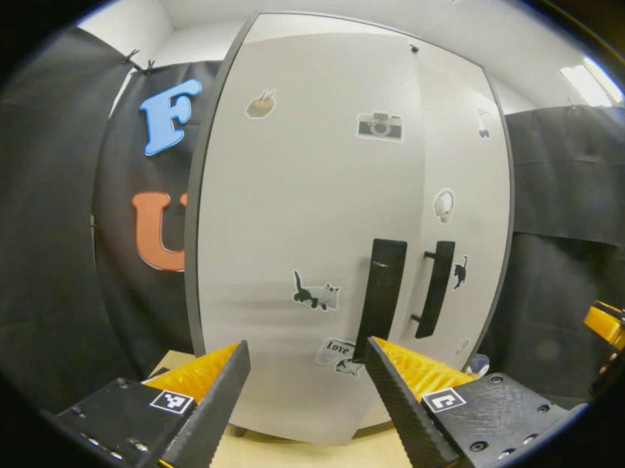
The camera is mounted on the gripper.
The depth gap between the cabinet at (312, 191) and the farther pixel (140, 121) is 0.373m.
The depth gap between pixel (225, 368) and the farther pixel (171, 203) is 0.616m.
The depth gap between pixel (210, 119) and the farther pixel (133, 367) is 0.415m.
The depth gap between pixel (308, 186) and the farther pixel (173, 88) is 0.386m.
The Euclidean distance from the cabinet at (312, 191) to pixel (173, 88) measures 0.897m.
